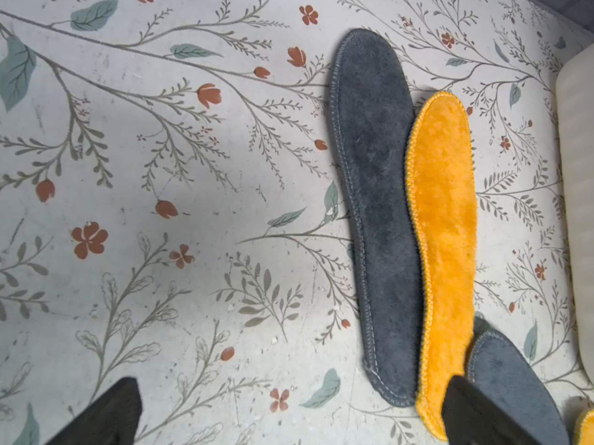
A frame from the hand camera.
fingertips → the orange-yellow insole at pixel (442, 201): 0.190 meters.
